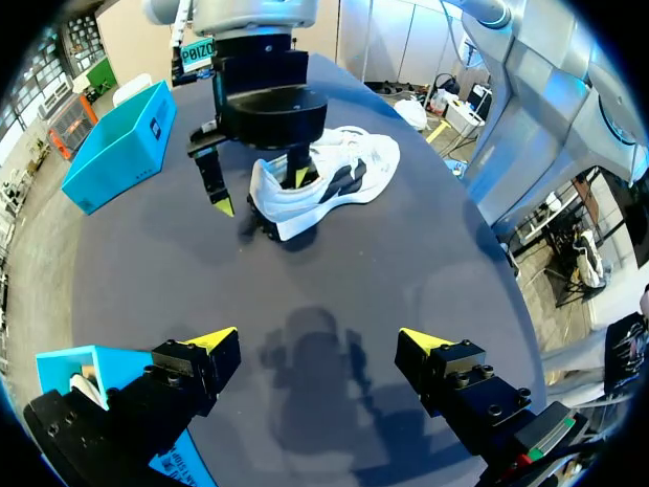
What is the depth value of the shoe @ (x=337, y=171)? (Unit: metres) Approx. 0.288 metres
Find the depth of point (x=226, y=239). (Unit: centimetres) Approx. 33.2 centimetres
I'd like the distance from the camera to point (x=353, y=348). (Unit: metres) Approx. 0.269 metres
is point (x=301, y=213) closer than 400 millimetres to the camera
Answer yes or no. Yes
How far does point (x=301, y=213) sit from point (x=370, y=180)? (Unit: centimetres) Approx. 12.6 centimetres
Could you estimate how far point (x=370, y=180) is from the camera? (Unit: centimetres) Approx. 34.3 centimetres
